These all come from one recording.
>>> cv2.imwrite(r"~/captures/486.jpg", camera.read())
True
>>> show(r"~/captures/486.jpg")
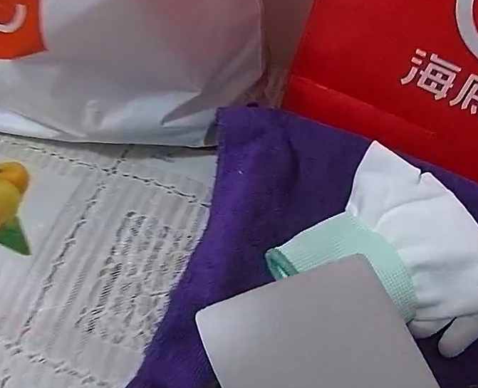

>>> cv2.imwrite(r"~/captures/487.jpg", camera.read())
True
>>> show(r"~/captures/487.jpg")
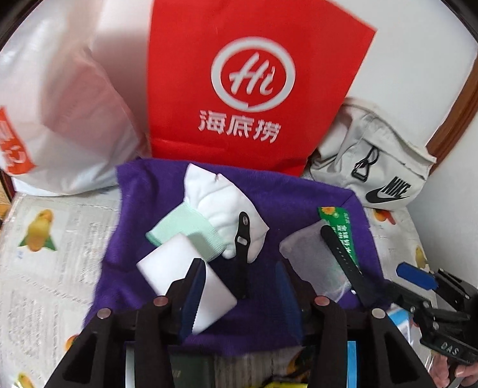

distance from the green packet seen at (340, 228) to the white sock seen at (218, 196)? 186 mm
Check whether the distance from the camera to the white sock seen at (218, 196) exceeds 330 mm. no
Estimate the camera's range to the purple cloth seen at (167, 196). 225 mm
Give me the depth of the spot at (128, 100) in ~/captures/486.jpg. 236 mm
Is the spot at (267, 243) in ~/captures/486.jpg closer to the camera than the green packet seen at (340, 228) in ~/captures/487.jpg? yes
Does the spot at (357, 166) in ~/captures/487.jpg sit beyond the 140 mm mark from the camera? yes
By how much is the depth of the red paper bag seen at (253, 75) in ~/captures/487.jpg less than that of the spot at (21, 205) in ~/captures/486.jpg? 64 mm
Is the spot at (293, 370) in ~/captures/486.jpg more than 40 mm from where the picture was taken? yes
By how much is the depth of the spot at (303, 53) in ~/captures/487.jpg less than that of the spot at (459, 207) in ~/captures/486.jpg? 64 mm
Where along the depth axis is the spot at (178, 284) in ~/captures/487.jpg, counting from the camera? 86 mm
